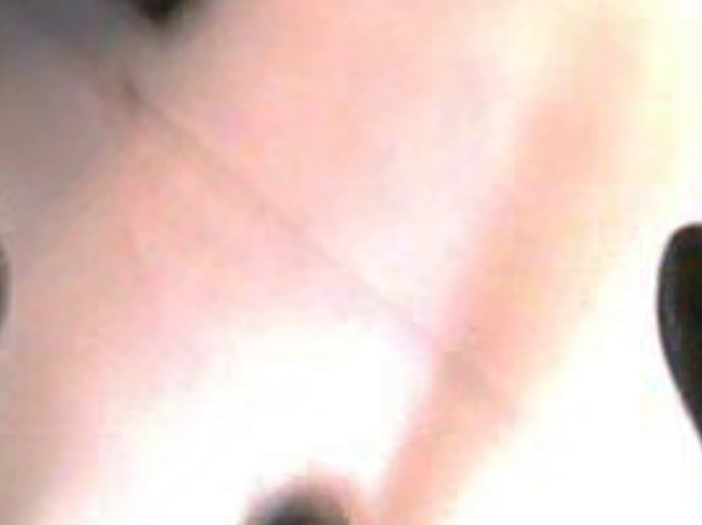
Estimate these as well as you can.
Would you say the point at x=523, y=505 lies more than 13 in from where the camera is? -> Yep.
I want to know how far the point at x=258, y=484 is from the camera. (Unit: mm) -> 632 mm.
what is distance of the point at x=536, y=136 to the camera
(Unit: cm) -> 64.9 cm.
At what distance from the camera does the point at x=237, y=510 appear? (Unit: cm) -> 63.1 cm.
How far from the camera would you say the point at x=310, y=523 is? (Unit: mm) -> 619 mm.
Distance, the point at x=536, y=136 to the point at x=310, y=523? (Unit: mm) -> 267 mm.
